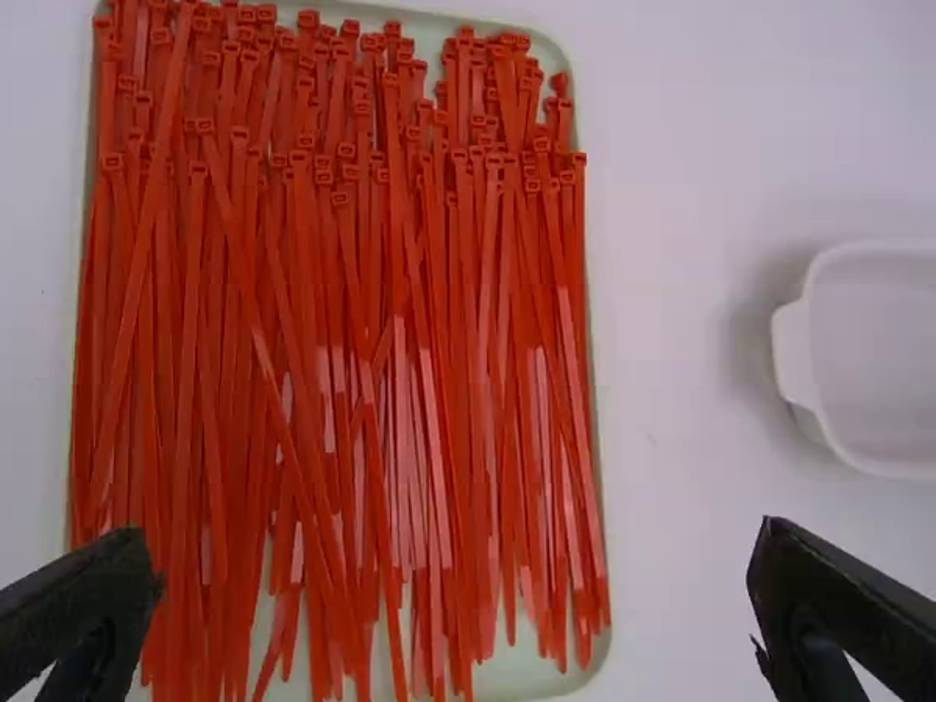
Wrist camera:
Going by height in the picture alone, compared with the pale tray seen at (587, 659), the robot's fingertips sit higher.
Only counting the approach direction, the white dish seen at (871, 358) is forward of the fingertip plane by 28.9cm.
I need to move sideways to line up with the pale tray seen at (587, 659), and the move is 7.3cm to the right.
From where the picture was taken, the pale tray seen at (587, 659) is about 32.4cm away.
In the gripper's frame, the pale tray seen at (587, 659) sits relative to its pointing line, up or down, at 22.7cm down.
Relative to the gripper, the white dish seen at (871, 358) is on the right.
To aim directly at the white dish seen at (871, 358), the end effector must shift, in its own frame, down.
